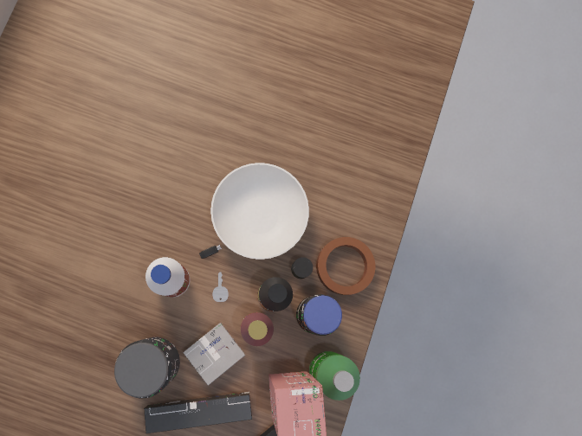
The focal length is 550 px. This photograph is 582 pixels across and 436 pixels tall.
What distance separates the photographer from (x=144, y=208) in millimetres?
1012

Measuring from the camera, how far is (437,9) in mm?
1136

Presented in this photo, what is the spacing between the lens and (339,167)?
105.8 centimetres

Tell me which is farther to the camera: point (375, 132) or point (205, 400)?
point (375, 132)

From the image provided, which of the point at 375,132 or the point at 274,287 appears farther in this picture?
the point at 375,132

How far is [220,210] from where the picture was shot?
998 mm

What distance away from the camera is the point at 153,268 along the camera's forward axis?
33.05 inches

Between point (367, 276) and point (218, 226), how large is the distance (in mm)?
286

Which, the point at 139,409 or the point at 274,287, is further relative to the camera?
the point at 139,409

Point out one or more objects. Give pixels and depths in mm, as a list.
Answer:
- key (220, 291): 995 mm
- box (197, 413): 921 mm
- bottle (256, 329): 858 mm
- cylinder (301, 267): 980 mm

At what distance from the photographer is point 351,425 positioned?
1.891 metres

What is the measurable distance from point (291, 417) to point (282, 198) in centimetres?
40.7

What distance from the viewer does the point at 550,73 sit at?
2.190 metres

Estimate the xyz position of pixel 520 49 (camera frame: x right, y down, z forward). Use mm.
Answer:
(902, -664, 2197)

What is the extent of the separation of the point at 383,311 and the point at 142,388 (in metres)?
1.276

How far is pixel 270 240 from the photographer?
101.4 cm

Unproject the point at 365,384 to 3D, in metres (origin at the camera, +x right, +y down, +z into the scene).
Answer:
(0.258, 0.583, 1.919)

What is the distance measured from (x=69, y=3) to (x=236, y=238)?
583mm
